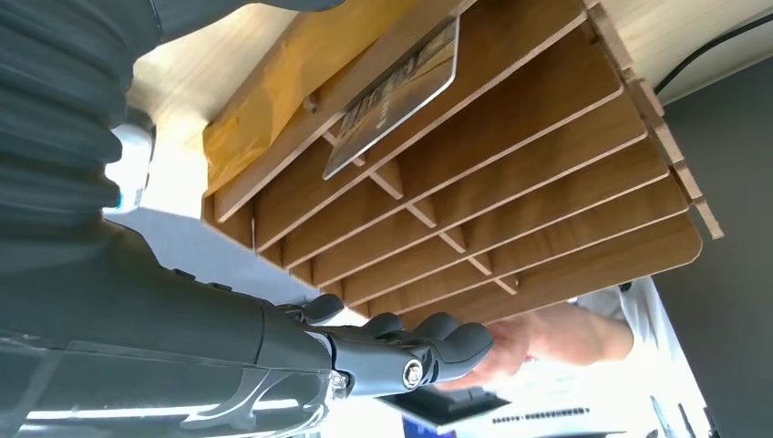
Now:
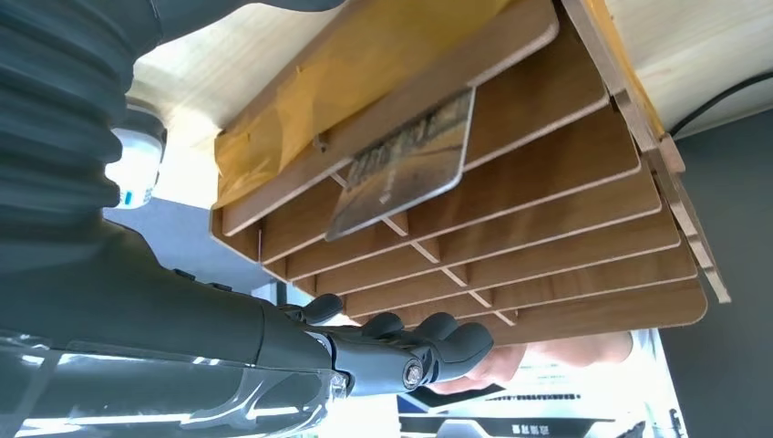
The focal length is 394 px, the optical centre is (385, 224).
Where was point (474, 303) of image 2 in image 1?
[473, 271]
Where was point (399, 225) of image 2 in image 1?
[393, 185]
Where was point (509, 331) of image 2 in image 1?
[511, 301]
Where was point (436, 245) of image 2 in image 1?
[431, 206]
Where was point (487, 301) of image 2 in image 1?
[486, 268]
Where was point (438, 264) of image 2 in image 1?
[435, 228]
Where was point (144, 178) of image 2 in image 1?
[135, 175]
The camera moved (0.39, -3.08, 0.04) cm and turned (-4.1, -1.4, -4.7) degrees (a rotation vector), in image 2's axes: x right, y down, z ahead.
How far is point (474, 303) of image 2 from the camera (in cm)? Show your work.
Same point in image 1: (473, 271)
Lens distortion: small
Without the rotation = (473, 271) rotated by (4.1, 1.4, 4.7) degrees = (480, 250)
Parallax in y = 250 - 303 = -53 px
Pixels from centre = 250 - 224 = 26 px
Depth = (focal length · move down - pixels from centre · move ahead) / parallax = (394 · (-3.08) - 26 · 0.04) / (-53) = (-1213.52 - 1.04) / (-53) = -1214.56 / (-53) = 22.9 cm
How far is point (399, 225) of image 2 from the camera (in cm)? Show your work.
Same point in image 1: (393, 185)
Lens distortion: small
Without the rotation = (393, 185) rotated by (4.1, 1.4, 4.7) degrees = (407, 157)
Parallax in y = 157 - 225 = -68 px
Pixels from centre = 157 - 224 = -67 px
Depth = (focal length · move down - pixels from centre · move ahead) / parallax = (394 · (-3.08) - (-67) · 0.04) / (-68) = (-1213.52 - (-2.68)) / (-68) = -1210.84 / (-68) = 17.8 cm
